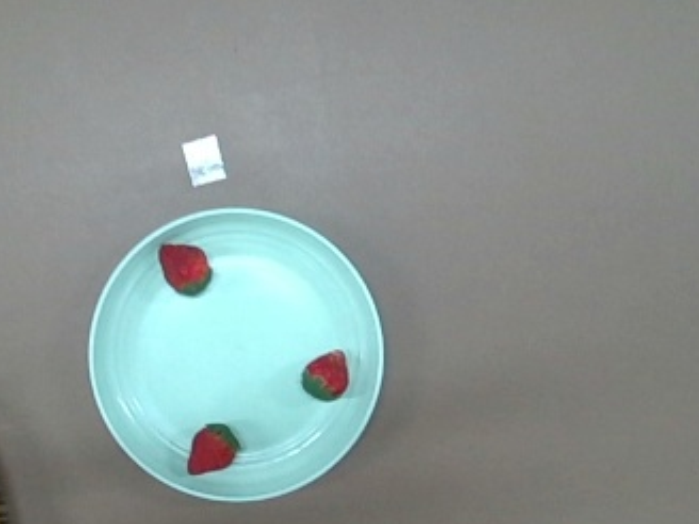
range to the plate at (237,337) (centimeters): 56.4
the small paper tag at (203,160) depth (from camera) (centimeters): 56.4
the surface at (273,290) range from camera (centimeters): 56.6
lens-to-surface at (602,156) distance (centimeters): 59.3
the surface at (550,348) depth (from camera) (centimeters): 59.2
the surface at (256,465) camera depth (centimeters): 55.8
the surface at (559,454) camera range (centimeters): 59.4
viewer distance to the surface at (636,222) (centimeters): 59.6
